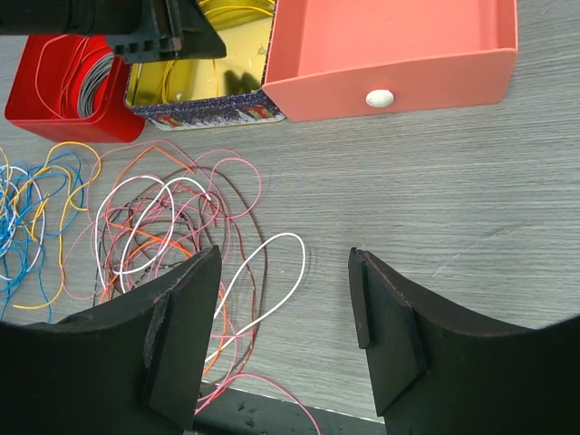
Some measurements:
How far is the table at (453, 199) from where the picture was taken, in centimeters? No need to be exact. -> 28
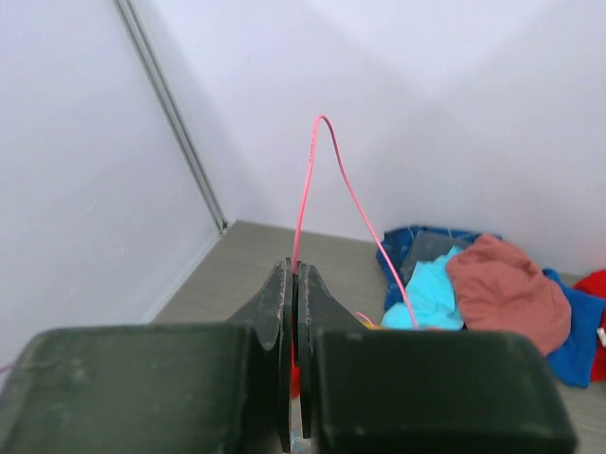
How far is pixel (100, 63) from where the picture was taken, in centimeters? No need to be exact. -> 77
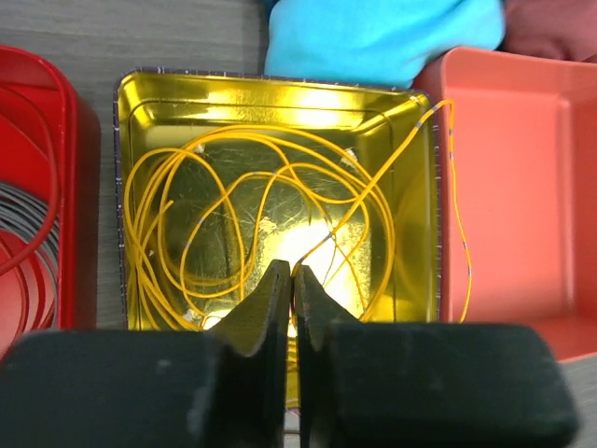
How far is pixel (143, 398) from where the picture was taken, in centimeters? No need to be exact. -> 3
